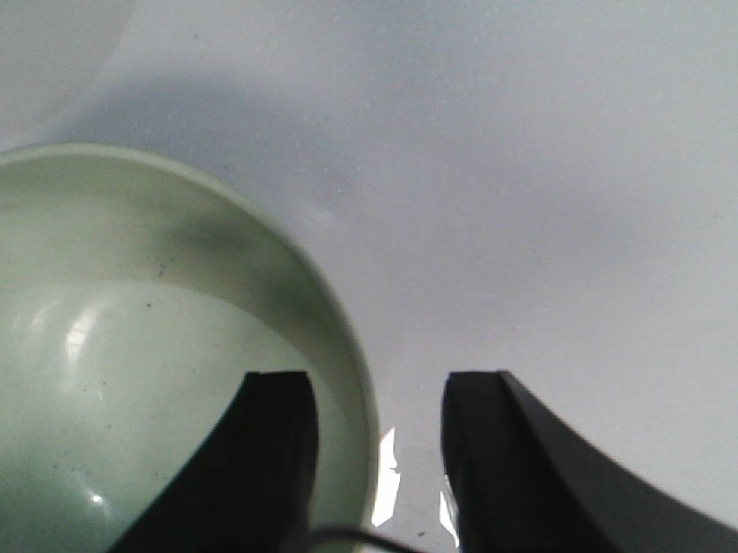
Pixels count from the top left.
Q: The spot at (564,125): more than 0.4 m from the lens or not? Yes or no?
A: no
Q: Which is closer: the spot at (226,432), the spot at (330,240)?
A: the spot at (226,432)
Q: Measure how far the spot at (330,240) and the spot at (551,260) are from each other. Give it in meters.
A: about 0.072 m
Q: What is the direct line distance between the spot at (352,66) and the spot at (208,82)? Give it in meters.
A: about 0.048 m
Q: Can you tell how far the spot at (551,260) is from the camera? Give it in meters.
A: about 0.183 m
